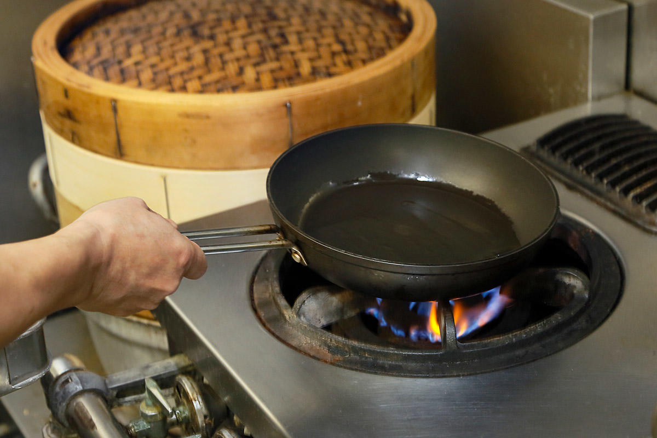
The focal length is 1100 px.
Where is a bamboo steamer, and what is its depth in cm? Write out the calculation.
Position in the image: (152, 183)
Edges: (52, 183), (433, 119)
Size in the image = √((433 - 52)² + (183 - 119)²) = 386 px
True size ≈ 41.8 cm
Depth = focal length · true size / size in the image = 1100 · 41.8 / 386 = 119.1 cm
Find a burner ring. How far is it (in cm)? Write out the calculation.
Position in the image: (450, 346)
Edges: (272, 333), (616, 302)
Size in the image = √((616 - 272)² + (333 - 302)²) = 345 px
True size ≈ 30.1 cm
Depth = focal length · true size / size in the image = 1100 · 30.1 / 345 = 96.0 cm
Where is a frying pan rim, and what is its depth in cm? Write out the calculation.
Position in the image: (418, 265)
Edges: (268, 190), (558, 216)
Size in the image = √((558 - 268)² + (216 - 190)²) = 291 px
True size ≈ 24.1 cm
Depth = focal length · true size / size in the image = 1100 · 24.1 / 291 = 91.1 cm
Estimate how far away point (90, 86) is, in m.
1.15
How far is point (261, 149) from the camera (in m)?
1.15
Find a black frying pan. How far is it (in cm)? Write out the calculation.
Position in the image: (403, 231)
Edges: (185, 234), (555, 213)
Size in the image = √((555 - 185)² + (234 - 213)²) = 371 px
True size ≈ 35.3 cm
Depth = focal length · true size / size in the image = 1100 · 35.3 / 371 = 104.7 cm
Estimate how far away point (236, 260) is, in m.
1.07
